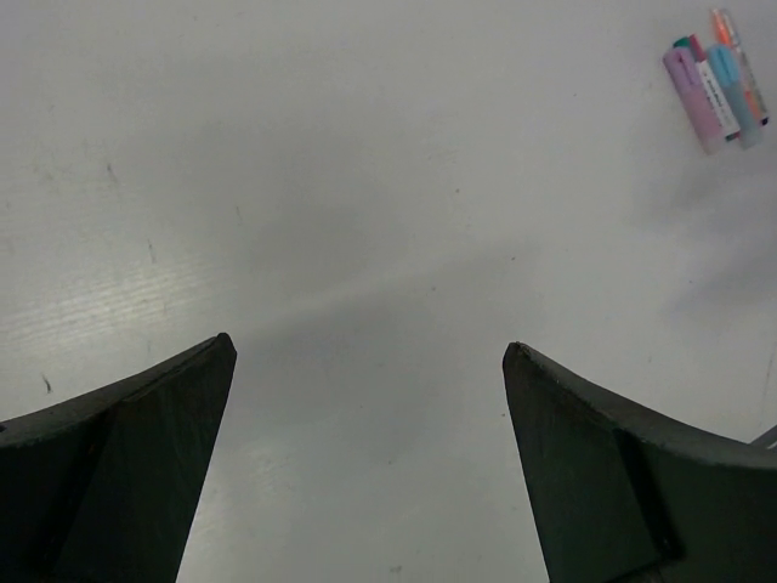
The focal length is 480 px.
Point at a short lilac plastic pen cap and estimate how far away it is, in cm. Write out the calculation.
Pixel: (678, 60)
Opposite edges: (673, 47), (718, 148)
Size in the image = sqrt((718 - 673)^2 + (148 - 47)^2) = 111 px
True size: about 12.0 cm
Distance = focal length * true size / size in the image = 480 * 12.0 / 111 = 51.9 cm
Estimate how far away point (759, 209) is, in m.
0.538
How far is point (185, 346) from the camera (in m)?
0.328
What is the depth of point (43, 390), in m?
0.299
